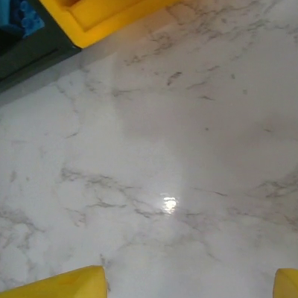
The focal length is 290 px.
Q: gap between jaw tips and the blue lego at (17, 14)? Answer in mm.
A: I'd put it at 310 mm.
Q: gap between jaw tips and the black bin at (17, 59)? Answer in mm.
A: I'd put it at 261 mm.
